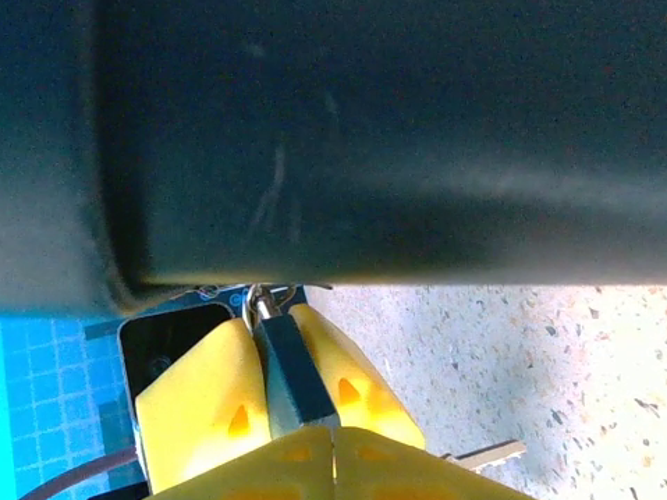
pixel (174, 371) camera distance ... 11.6 centimeters
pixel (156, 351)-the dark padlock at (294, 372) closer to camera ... the dark padlock at (294, 372)
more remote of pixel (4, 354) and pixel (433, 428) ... pixel (4, 354)
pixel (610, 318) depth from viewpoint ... 12.1 centimeters
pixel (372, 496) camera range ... 6.8 centimeters
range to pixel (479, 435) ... 21.4 centimeters
